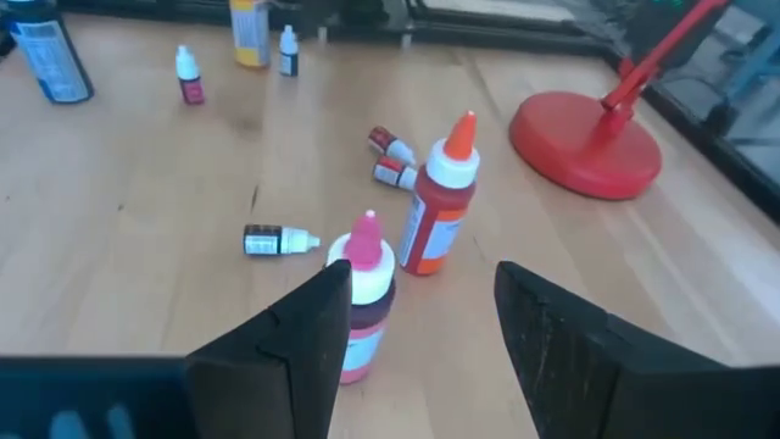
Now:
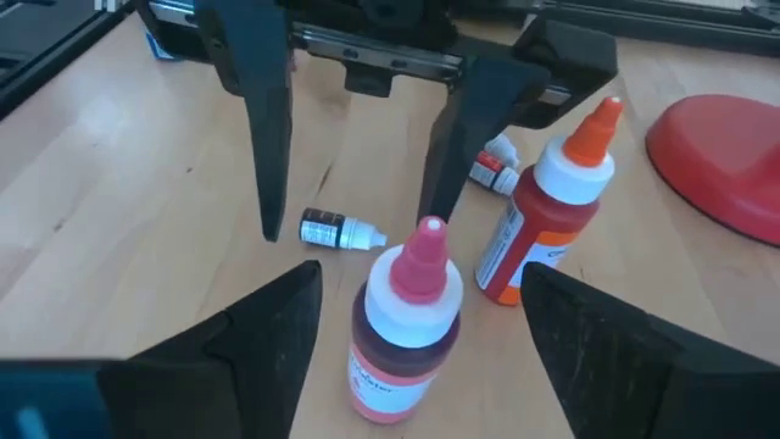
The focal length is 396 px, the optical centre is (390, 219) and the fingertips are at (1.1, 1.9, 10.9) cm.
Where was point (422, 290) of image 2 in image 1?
[367, 260]
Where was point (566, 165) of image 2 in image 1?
[447, 161]
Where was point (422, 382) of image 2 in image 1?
[373, 334]
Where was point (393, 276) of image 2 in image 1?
[346, 254]
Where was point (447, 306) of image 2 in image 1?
[385, 271]
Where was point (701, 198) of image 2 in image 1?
[551, 171]
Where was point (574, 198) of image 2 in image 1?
[458, 183]
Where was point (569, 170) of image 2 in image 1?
[450, 164]
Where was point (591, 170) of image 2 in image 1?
[464, 162]
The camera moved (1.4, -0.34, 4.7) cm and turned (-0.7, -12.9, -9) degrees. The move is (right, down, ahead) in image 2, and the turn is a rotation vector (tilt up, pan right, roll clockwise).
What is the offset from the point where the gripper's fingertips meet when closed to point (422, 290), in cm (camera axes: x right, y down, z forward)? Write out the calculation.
Same point in image 1: (367, 260)
Lens distortion: small
With the camera's turn undone = (367, 260) rotated by (0.7, 12.9, 9) degrees = (451, 258)
Parallax in y = 258 − 290 = -32 px
Pixels from centre = 258 − 219 = 39 px
Depth = (focal length × move down − pixels from centre × move ahead) / parallax = (396 × (-0.34) − 39 × 4.7) / (-32) = (-134.64 − 183.3) / (-32) = -317.94 / (-32) = 9.9 cm
Right of the camera = (x − centre x) × depth / focal length = (422 − 390) × 9.9 / 396 = 0.8 cm
Down from the camera = (y − centre y) × depth / focal length = (290 − 219) × 9.9 / 396 = 1.8 cm
From the fingertips = (right, down, depth) − fingertips = (0.8, 1.8, 9.9) − (1.1, 1.9, 10.9) = (-0.3, -0.1, -1.0) cm
Is that point where the fingertips would close? yes
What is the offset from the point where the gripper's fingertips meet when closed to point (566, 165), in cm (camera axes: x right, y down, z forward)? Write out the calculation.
Same point in image 1: (447, 161)
Lens distortion: small, but the point shifts too little to triangulate reliably
Depth by eye ≈ 15.1 cm
Right of the camera = (x − centre x) × depth / focal length = (566 − 390) × 15.1 / 396 = 6.7 cm
Down from the camera = (y − centre y) × depth / focal length = (165 − 219) × 15.1 / 396 = -2.1 cm
From the fingertips = (right, down, depth) − fingertips = (6.7, -2.1, 15.1) − (1.1, 1.9, 10.9) = (5.6, -4.0, 4.2) cm
Is that point where the fingertips would close? no
